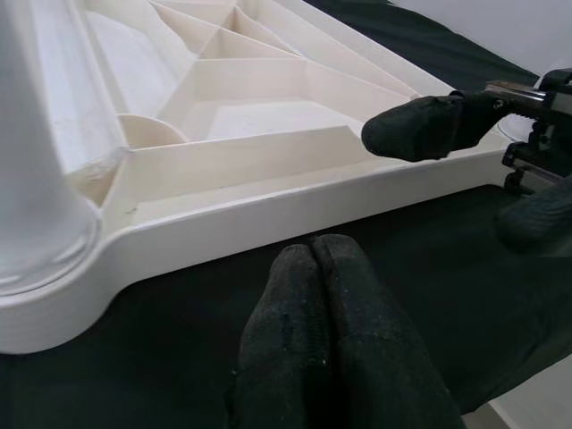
Input: What distance is pixel 538,251 from the camera at, in meters? Reply in plain English.
Output: Around 0.111 meters.
Input: Given 0.14 meters, is pixel 398,316 nearer the camera than that?
Output: yes
Input: Pick the farther one: pixel 535,307 or pixel 4,315. Reply in plain English.
Output: Pixel 535,307 is further.
Input: Tell me the distance from the viewpoint to pixel 449,328. In meters, please. Reply in plain English.
Output: It's 0.178 meters away.
Input: Distance of pixel 4,362 relative to pixel 160,389, in meters? Reply in plain English.
Output: Just about 0.053 meters.
Input: Work out how far pixel 4,315 is from pixel 398,316. In meters, please. Reply in plain English.
Output: They're about 0.116 meters apart.
Input: Camera distance of pixel 4,362, in meters? Reply in plain English.
Output: The depth is 0.124 meters.
